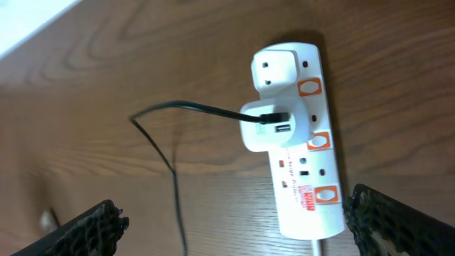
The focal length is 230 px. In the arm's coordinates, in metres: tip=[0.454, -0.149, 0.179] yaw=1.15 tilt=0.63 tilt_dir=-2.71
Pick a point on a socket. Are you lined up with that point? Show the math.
Socket: at (304, 168)
Going straight down, the gripper lands at: (302, 157)
Offset right in the image ≈ 0.003 m
Offset up in the image ≈ -0.011 m
Image right, in the arm's axes = (cos(yaw), sin(yaw)) = (cos(1.15), sin(1.15)) = (0.408, 0.913)
Image up, in the arm's axes = (-sin(yaw), cos(yaw)) = (-0.913, 0.408)
Move = offset right × image right + offset up × image up = 0.003 × (0.408, 0.913) + (-0.011) × (-0.913, 0.408) = (0.011, -0.002) m
Target = tip + move = (0.454, -0.149) + (0.011, -0.002) = (0.465, -0.151) m
Length of the move = √(0.011² + (-0.002)²) = 0.011 m
Lined up (within 0.02 m)? 0.011 < 0.02, so yes
